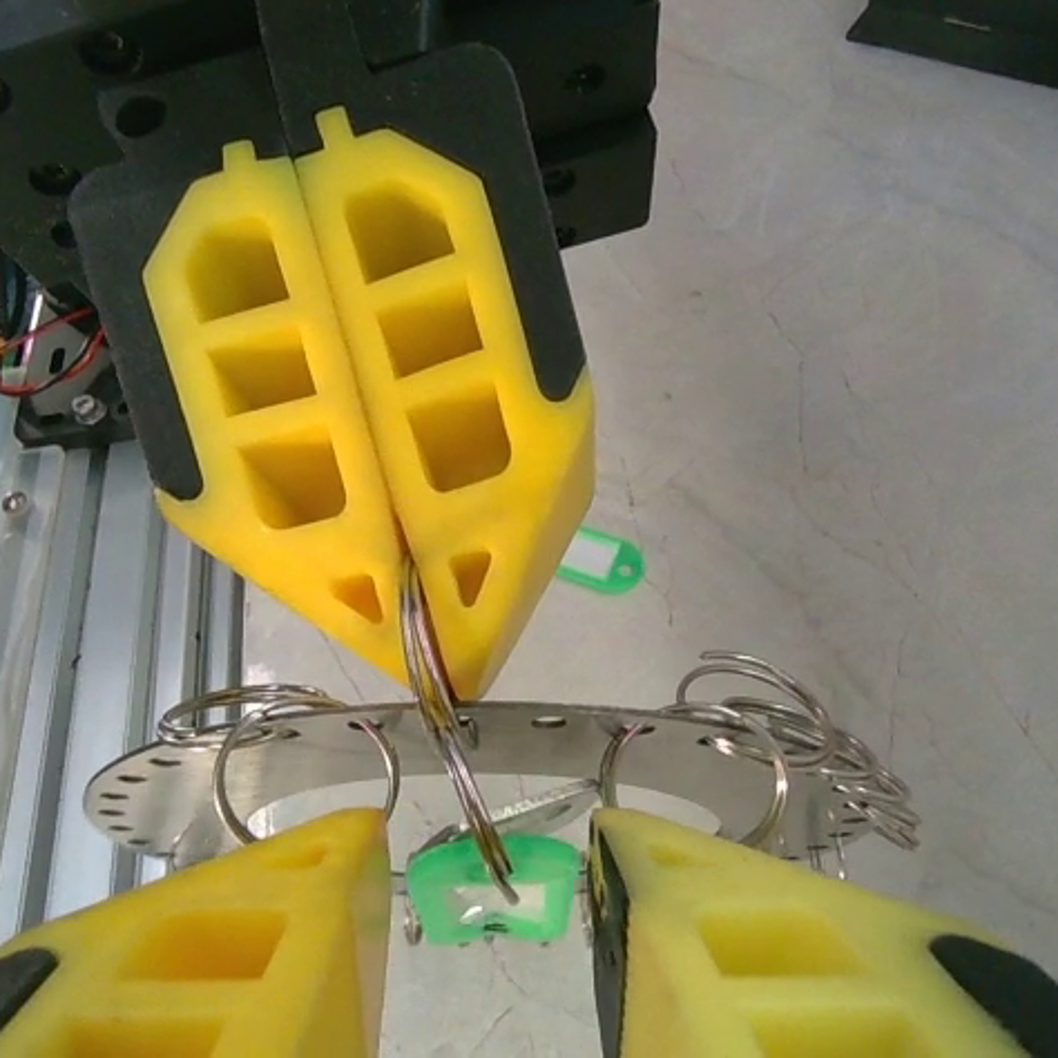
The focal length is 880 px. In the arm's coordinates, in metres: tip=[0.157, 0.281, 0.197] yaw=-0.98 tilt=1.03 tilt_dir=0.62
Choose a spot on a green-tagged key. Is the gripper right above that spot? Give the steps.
Green-tagged key: pixel (489, 898)
Spot straight below the gripper: (494, 880)
Gap right in the image ≈ -0.001 m
Gap up in the image ≈ -0.001 m
Image right, in the arm's axes = (cos(yaw), sin(yaw)) = (cos(-0.98), sin(-0.98)) = (0.557, -0.830)
Image up, in the arm's axes = (-sin(yaw), cos(yaw)) = (0.830, 0.557)
Move = gap right · image right + gap up · image up = -0.001 · (0.557, -0.830) + (-0.001) · (0.830, 0.557) = (-0.001, 0.000) m
New position = tip + move = (0.157, 0.281) + (-0.001, 0.000) = (0.156, 0.281) m
Distance to move = √((-0.001)² + 0.000²) = 0.001 m
Lined up (within 0.02 m)? 0.001 < 0.02, so yes
